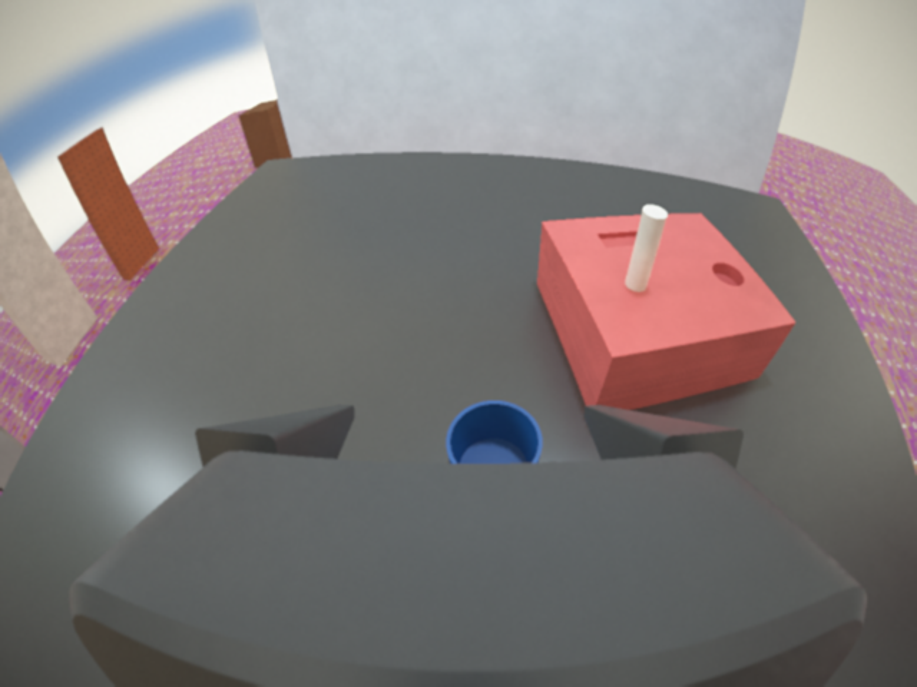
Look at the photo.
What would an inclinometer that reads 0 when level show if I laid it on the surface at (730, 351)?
Roughly 90°.
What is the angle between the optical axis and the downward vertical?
Roughly 42°.
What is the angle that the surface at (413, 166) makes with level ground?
Roughly 0°.
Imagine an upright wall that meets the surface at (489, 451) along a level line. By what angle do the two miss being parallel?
Roughly 90°.
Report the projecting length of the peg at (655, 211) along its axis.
Roughly 3 in.
